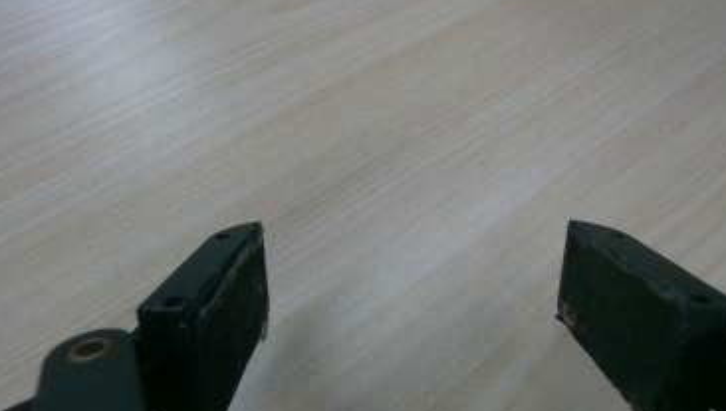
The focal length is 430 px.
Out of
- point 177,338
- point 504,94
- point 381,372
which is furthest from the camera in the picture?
point 504,94

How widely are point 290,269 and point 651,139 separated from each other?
13.1cm

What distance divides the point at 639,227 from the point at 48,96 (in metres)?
0.21

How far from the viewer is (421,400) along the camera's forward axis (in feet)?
0.35

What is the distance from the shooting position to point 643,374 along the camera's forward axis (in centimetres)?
7.0

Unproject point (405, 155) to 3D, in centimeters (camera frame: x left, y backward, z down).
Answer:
(-1.5, -14.6, -1.7)

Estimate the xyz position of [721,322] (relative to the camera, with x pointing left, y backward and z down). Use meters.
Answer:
(-0.053, -0.061, 0.017)

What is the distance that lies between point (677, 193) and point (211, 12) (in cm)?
19.3

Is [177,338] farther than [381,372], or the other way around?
[381,372]

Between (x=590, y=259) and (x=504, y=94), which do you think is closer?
(x=590, y=259)

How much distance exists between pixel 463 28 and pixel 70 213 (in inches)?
6.26

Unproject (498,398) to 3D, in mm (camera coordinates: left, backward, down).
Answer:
(-34, -106, 49)

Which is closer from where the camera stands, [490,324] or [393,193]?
[490,324]

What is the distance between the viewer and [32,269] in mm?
123

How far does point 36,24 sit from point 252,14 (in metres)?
0.09

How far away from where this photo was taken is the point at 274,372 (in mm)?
110

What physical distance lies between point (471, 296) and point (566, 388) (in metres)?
0.03

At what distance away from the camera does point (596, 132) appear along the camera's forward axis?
150 mm

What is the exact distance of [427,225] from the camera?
0.13m

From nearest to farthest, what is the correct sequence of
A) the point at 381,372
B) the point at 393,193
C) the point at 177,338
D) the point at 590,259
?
the point at 177,338 < the point at 590,259 < the point at 381,372 < the point at 393,193

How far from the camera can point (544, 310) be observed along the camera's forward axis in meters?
0.12

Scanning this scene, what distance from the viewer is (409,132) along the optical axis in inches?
5.94

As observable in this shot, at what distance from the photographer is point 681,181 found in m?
0.14
